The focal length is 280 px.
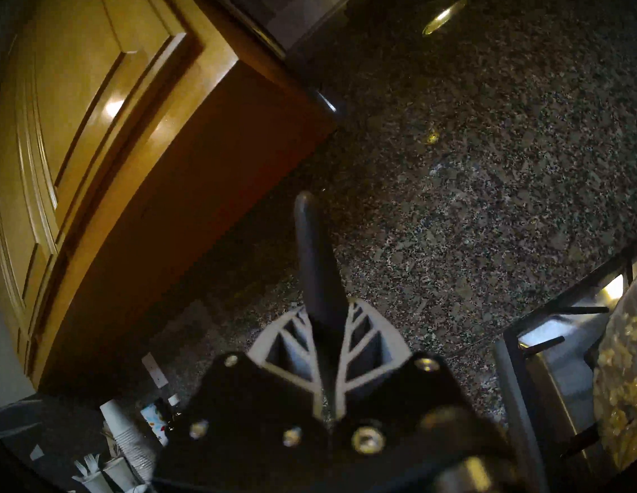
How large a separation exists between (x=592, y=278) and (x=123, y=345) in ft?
3.956

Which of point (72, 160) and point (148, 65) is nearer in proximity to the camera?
point (148, 65)

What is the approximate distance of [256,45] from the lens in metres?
0.389

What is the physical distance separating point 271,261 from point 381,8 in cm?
53.0

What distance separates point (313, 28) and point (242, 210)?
0.371m

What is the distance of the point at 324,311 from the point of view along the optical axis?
0.109 meters

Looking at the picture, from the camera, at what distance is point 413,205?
1.488 ft

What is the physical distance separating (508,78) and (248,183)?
18.40 inches

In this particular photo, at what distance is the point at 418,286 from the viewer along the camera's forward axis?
1.543 feet

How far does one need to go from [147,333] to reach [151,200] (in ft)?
2.053

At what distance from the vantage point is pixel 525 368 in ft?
0.898

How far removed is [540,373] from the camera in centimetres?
26.3

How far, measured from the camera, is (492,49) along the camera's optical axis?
14.31 inches

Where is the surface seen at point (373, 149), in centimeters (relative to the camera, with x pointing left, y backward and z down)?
(-9.6, -46.5, -17.1)

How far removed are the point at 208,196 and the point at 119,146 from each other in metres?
0.149

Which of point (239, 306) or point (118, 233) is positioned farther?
point (239, 306)

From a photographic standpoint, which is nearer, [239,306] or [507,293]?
[507,293]

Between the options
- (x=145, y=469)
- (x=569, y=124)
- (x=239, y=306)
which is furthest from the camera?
(x=145, y=469)

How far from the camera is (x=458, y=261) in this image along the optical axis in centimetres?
43.9

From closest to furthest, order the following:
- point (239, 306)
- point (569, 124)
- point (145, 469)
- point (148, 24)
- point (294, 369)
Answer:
point (294, 369) < point (148, 24) < point (569, 124) < point (239, 306) < point (145, 469)

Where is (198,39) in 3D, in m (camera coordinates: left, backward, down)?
(0.127, -0.248, -0.214)

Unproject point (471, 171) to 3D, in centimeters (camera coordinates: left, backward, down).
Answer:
(-24.6, -41.0, -12.0)

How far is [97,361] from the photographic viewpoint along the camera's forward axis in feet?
2.944
